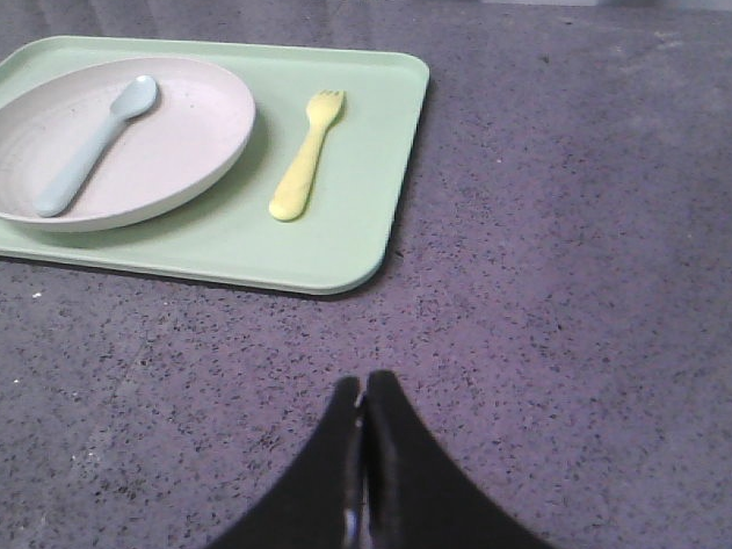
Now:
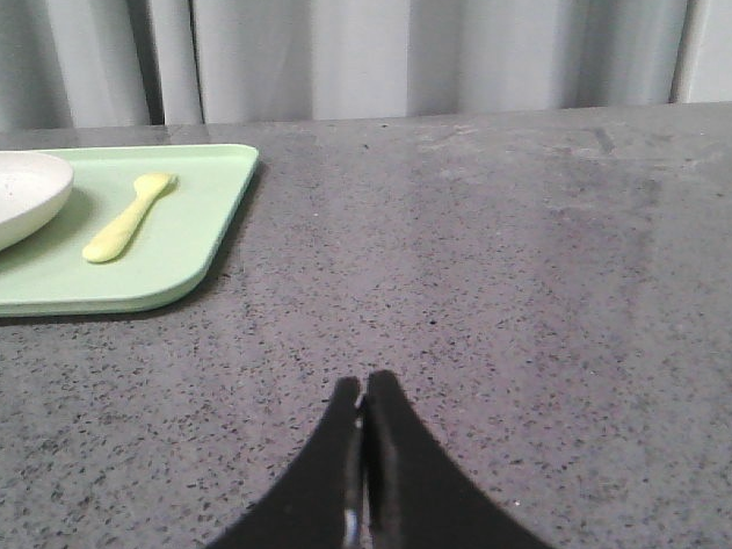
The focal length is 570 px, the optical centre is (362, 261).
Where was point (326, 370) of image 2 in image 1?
[497, 404]
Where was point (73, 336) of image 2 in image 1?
[271, 311]
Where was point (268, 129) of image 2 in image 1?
[435, 15]
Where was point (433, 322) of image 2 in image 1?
[605, 359]
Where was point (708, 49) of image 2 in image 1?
out of view
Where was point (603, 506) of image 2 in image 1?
out of view
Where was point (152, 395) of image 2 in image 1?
hidden
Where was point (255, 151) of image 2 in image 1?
[425, 67]
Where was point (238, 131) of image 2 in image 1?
[403, 16]
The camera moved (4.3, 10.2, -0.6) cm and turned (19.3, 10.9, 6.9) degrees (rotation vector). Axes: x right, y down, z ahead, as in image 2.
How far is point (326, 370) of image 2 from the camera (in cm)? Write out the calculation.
Match in image 1: (497, 404)
Lens distortion: small
With the camera's turn undone = (497, 404) rotated by (-19.3, -10.9, -6.9) degrees = (428, 614)
Disparity in y = 614 - 370 = 244 px
Pixels from centre = 614 - 261 = 353 px
Depth = (focal length * move down - pixels from centre * move ahead) / disparity = (570 * 10.2 - 353 * (-0.6)) / 244 = (5814 - (-211.8)) / 244 = 6025.8 / 244 = 24.7 cm
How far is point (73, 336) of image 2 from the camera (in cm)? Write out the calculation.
Match in image 1: (271, 311)
Lens distortion: small
With the camera's turn undone = (271, 311) rotated by (-19.3, -10.9, -6.9) degrees = (159, 547)
Disparity in y = 547 - 336 = 211 px
Pixels from centre = 547 - 261 = 286 px
Depth = (focal length * move down - pixels from centre * move ahead) / disparity = (570 * 10.2 - 286 * (-0.6)) / 211 = (5814 - (-171.6)) / 211 = 5985.6 / 211 = 28.4 cm
